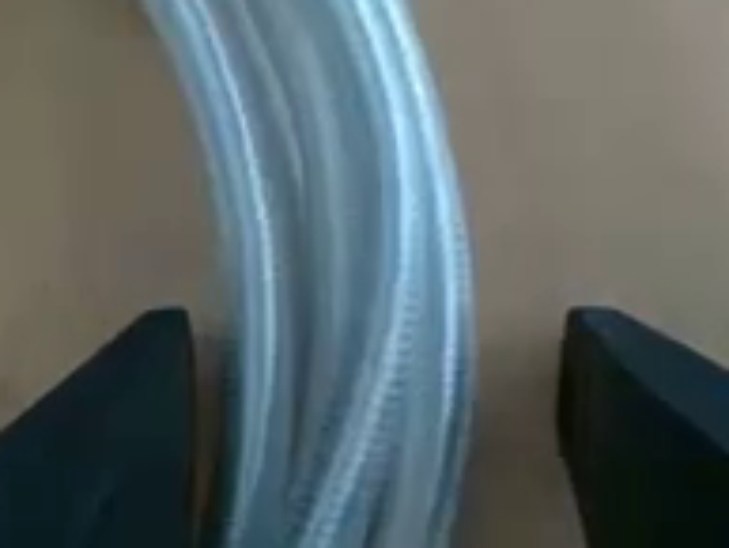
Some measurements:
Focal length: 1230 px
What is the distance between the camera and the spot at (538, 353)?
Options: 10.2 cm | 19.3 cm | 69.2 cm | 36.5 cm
10.2 cm
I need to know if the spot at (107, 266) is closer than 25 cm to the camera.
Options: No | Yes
Yes
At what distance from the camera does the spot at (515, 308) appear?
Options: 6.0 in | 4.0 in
4.0 in
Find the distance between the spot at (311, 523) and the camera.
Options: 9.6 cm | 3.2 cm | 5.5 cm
9.6 cm
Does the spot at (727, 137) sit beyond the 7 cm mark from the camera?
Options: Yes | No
Yes
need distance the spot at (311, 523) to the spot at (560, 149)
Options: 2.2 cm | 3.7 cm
3.7 cm
